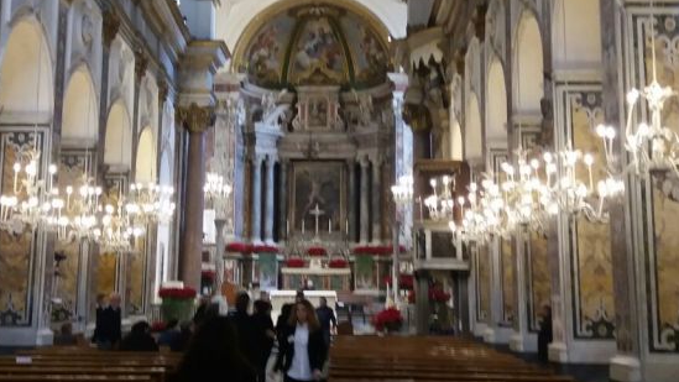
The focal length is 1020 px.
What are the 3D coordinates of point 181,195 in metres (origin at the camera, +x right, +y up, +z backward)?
(-4.28, -0.14, -27.51)

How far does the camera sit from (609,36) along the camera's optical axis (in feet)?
32.6

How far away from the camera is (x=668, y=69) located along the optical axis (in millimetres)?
9475

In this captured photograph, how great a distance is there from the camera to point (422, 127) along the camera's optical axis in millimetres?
26281

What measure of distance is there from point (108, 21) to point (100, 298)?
520 centimetres

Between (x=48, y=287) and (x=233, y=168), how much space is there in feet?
61.9

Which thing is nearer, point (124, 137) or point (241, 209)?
point (124, 137)

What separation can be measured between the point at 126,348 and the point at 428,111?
15.2m

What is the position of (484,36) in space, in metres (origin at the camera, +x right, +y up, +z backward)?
(2.53, 2.71, -18.01)

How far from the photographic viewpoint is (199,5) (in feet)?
87.9

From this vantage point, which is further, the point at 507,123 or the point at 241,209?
the point at 241,209

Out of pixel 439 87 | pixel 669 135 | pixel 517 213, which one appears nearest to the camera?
pixel 669 135

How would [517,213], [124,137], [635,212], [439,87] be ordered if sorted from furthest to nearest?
[439,87], [124,137], [517,213], [635,212]

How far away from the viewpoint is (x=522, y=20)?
47.0 feet

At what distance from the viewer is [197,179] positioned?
2794 centimetres

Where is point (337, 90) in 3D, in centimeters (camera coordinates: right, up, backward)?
(-10, 357, -3637)

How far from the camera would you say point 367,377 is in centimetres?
899

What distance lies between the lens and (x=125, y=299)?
20.3 meters

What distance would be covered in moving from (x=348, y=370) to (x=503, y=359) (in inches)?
92.8

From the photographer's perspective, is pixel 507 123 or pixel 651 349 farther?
pixel 507 123

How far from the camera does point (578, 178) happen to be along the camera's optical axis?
38.5ft

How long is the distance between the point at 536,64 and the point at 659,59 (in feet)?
18.4

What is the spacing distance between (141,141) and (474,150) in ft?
25.1
